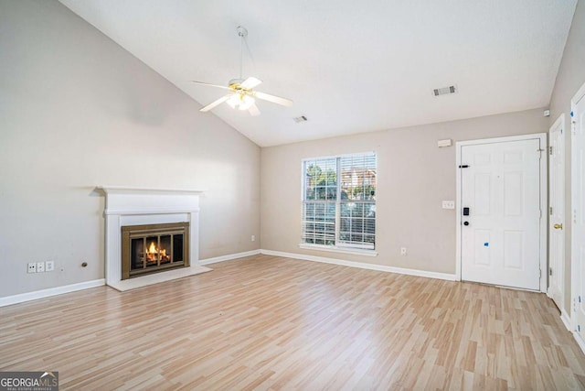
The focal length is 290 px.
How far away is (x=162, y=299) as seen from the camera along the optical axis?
3.66 metres

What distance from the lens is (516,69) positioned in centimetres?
346

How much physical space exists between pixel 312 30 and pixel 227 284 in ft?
12.0

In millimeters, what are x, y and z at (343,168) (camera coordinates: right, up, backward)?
(1051, 549, -5918)

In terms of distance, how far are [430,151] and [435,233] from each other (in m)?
1.38

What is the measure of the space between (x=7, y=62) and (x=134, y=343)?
3.66 m

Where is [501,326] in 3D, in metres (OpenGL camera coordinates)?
(2.14, -1.34, -2.92)

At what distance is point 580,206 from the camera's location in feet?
8.24

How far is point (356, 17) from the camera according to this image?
10.2 feet

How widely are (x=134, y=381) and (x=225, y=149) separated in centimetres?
472

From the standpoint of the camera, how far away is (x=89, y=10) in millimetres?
3844

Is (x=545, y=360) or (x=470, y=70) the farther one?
(x=470, y=70)

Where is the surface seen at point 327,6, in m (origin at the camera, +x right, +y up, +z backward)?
(0.37, 2.00, -3.04)

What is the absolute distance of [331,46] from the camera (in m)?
3.56

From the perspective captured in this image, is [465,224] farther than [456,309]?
Yes

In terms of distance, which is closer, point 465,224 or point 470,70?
point 470,70

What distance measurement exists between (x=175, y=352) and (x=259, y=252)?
4581 millimetres

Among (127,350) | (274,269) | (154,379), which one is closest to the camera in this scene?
(154,379)

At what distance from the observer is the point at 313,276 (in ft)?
15.8

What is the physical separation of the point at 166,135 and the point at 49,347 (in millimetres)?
3530

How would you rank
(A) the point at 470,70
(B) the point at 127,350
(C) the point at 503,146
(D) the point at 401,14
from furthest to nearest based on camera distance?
(C) the point at 503,146 > (A) the point at 470,70 > (D) the point at 401,14 > (B) the point at 127,350

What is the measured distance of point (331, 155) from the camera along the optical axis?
5973mm

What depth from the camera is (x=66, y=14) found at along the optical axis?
386 cm
